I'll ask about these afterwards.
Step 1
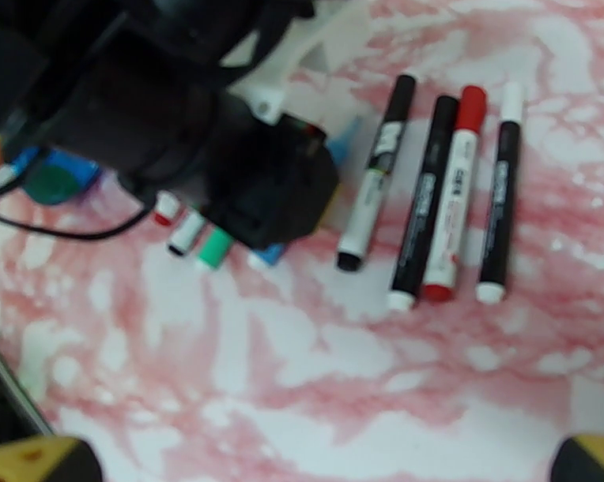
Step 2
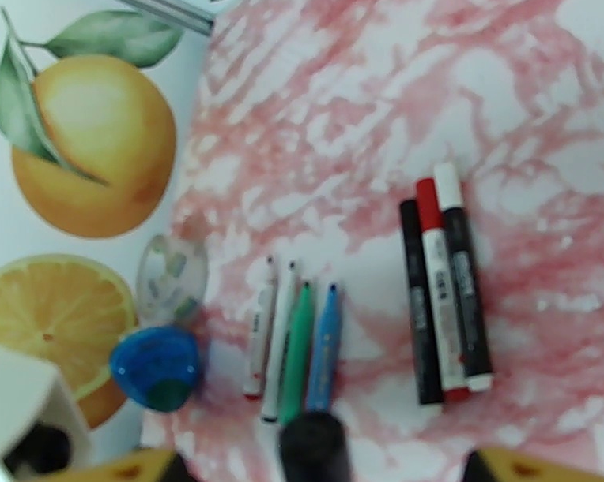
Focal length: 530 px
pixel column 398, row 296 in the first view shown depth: 285 millimetres.
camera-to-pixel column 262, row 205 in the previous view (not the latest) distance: 252 millimetres.
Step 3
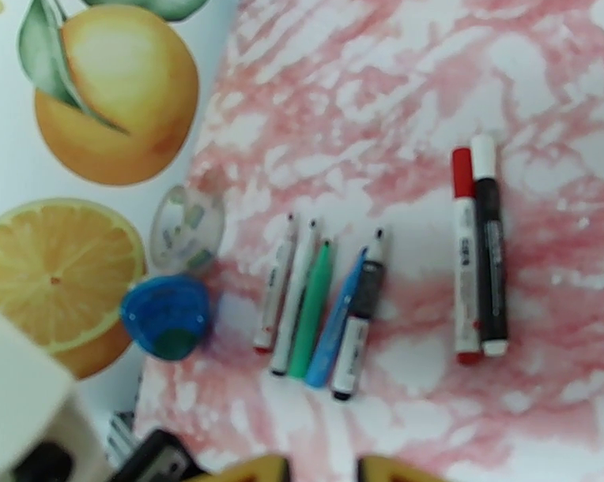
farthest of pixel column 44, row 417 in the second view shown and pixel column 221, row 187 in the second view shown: Pixel column 221, row 187 in the second view shown.
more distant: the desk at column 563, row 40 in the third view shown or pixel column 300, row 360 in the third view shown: Pixel column 300, row 360 in the third view shown.
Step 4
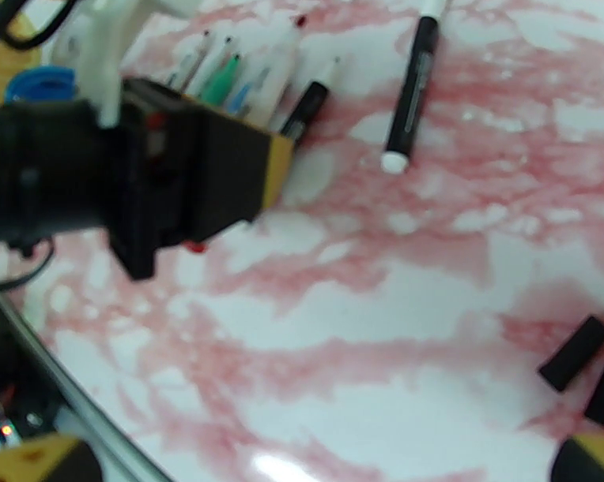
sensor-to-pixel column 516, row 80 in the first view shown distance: 325 millimetres.
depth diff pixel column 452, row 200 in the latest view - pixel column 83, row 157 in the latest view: 93 millimetres.
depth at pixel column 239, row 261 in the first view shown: 354 millimetres.
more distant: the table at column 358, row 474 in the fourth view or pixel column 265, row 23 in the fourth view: Pixel column 265, row 23 in the fourth view.
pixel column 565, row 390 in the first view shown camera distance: 237 millimetres.
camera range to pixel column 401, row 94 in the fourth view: 307 millimetres.
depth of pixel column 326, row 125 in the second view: 464 millimetres.
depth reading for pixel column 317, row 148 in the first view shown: 269 millimetres.
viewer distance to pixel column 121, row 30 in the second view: 746 millimetres.
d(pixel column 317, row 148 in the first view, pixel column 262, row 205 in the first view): 44 millimetres.
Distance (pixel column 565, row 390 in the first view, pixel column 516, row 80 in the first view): 207 millimetres.
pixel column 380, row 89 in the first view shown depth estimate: 368 millimetres.
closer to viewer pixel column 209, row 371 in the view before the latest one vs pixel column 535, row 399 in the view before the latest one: Pixel column 535, row 399 in the view before the latest one.
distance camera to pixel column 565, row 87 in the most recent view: 267 millimetres.
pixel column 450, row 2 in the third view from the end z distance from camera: 368 millimetres.
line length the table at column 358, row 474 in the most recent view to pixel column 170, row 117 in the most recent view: 196 millimetres.
